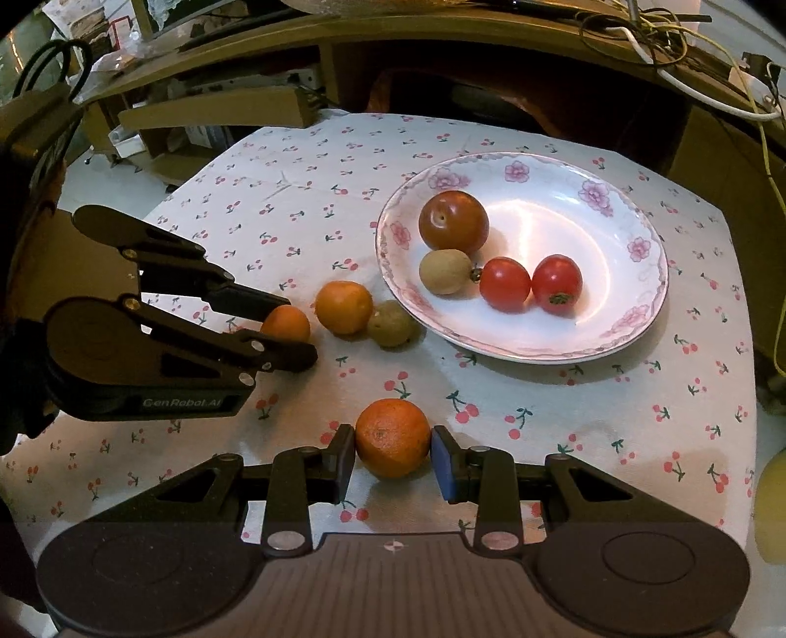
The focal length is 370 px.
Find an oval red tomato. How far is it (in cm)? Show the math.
Position in the image: (506, 280)
Edges: (481, 273), (528, 295)
Size in pixels = sqrt((528 - 481)^2 + (295 - 273)^2) = 52 px
True size: about 2.9 cm
Depth = focal length * true size / size in pixels = 370 * 2.9 / 52 = 20.6 cm
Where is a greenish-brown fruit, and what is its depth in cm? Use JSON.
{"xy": [446, 271], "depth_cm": 19.8}
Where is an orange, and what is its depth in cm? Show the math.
Position in the image: (391, 430)
Edges: (393, 398), (393, 478)
Size in pixels = 478 - 398 = 80 px
True size: about 3.2 cm
Depth = focal length * true size / size in pixels = 370 * 3.2 / 80 = 14.8 cm
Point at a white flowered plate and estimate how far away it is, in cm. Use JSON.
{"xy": [544, 204], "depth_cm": 24.4}
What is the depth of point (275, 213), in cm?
29.4
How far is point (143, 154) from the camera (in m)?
0.791
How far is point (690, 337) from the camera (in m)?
0.181
